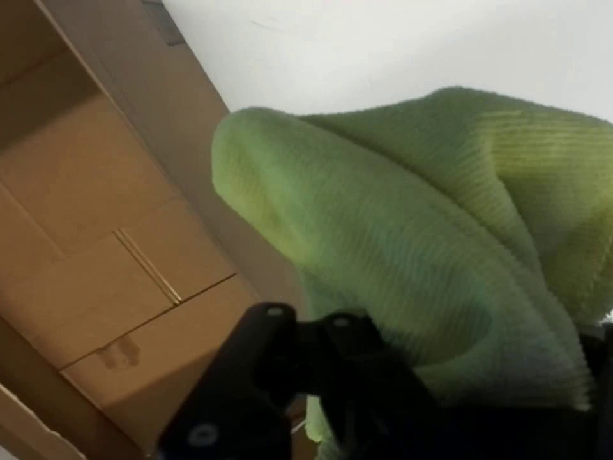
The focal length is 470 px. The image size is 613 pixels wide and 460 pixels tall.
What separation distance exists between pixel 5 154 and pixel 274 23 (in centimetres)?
28.9

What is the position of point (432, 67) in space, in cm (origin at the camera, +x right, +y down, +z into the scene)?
(13.5, -17.3, 49.1)

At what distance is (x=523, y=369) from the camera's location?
0.102 meters

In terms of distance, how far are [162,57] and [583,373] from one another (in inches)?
15.31

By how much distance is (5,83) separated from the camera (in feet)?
1.465

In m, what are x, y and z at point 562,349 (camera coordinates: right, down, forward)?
(0.057, 0.026, 0.099)

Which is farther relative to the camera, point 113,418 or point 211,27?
point 113,418

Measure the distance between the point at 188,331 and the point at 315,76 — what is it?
334 mm

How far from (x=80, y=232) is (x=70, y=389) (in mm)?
218

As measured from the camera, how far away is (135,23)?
371mm

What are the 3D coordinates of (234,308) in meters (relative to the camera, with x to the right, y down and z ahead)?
(-0.085, 0.094, 0.570)

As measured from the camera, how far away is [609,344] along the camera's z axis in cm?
10.7

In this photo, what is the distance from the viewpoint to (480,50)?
0.486 meters

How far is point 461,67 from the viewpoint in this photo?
492mm

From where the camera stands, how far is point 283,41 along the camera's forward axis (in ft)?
1.571

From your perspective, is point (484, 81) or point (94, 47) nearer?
point (94, 47)

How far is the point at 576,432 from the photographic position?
0.080 metres

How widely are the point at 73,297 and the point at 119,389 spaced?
0.142 m

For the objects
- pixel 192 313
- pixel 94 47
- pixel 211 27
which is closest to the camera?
pixel 94 47

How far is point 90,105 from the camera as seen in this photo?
0.459 meters

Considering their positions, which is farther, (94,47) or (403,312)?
(94,47)

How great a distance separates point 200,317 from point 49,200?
0.667ft

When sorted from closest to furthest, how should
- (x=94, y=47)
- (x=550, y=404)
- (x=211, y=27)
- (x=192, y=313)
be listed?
(x=550, y=404), (x=94, y=47), (x=211, y=27), (x=192, y=313)
